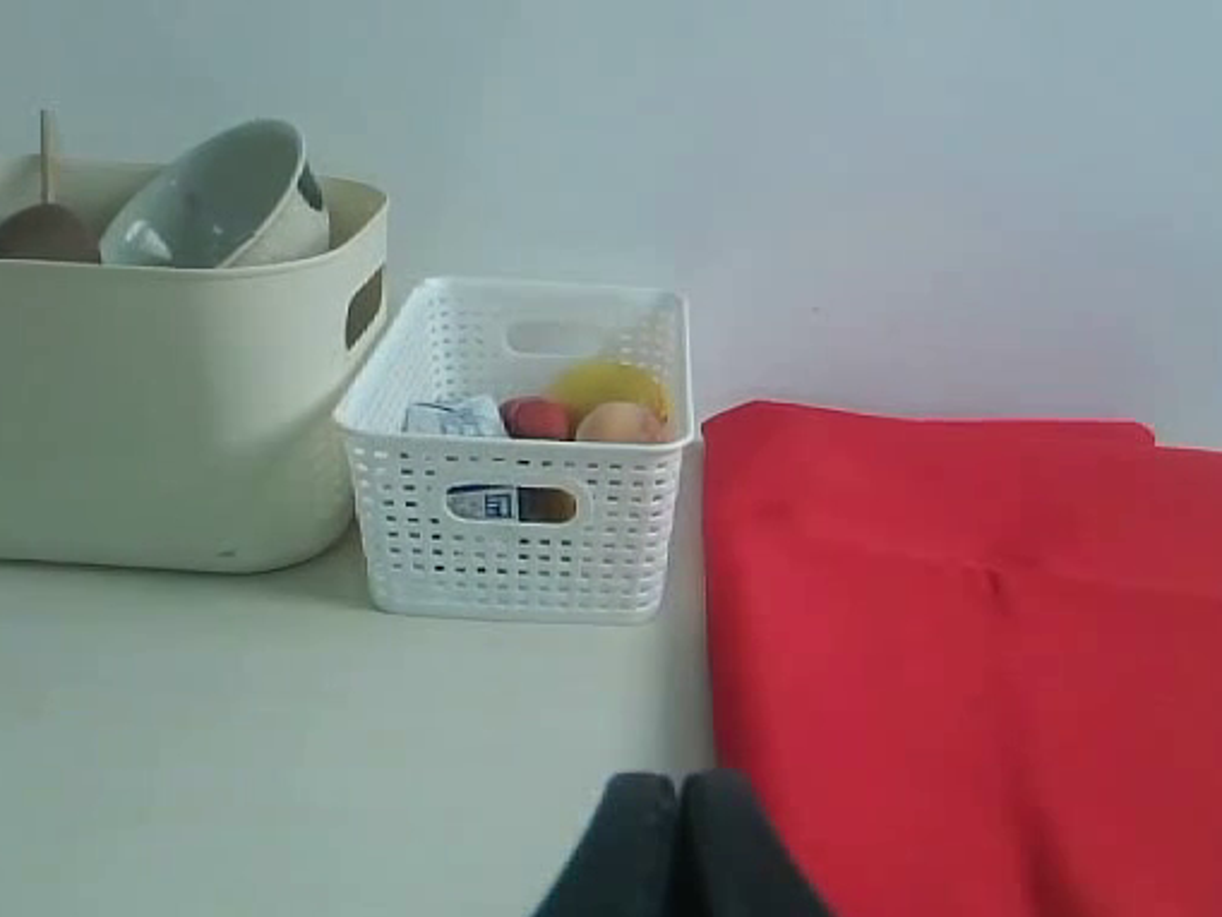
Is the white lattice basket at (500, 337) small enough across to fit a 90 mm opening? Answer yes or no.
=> No
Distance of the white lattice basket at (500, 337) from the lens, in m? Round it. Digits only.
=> 0.66
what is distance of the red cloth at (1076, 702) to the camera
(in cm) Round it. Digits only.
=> 47
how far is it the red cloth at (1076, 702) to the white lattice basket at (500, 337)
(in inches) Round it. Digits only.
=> 14
